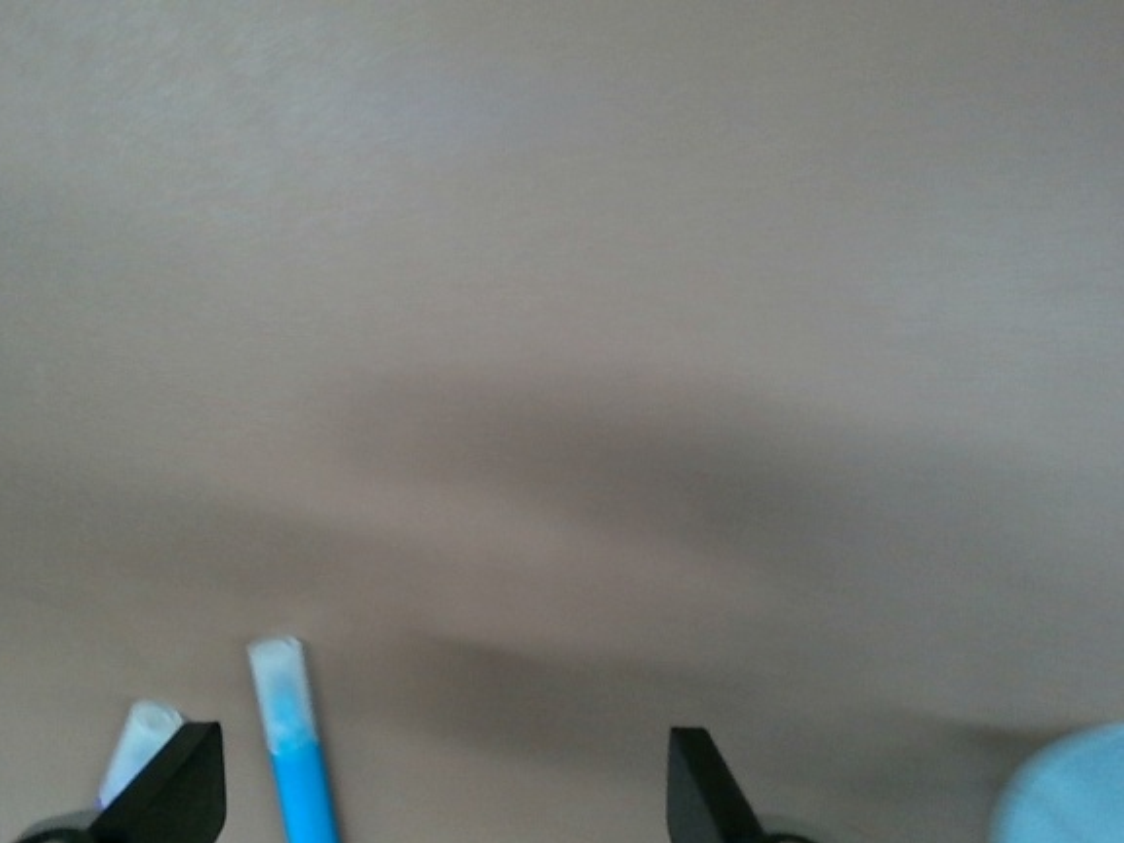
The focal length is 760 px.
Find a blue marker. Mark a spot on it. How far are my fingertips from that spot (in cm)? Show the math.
Where the fingertips would meet: pixel (454, 746), depth: about 16.4 cm
Blue marker: pixel (280, 674), depth: about 24.0 cm
Ahead = object depth - fingertip depth = 24.0 - 16.4 = 7.6 cm
Right of the fingertips: about -6.1 cm
Down from the fingertips: about 0.5 cm
Distance = sqrt(ahead^2 + right^2 + down^2) = sqrt(7.6^2 + (-6.1)^2 + 0.5^2) = 9.8 cm
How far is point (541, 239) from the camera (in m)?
0.210
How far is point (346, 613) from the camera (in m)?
0.238
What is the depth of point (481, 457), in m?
0.225
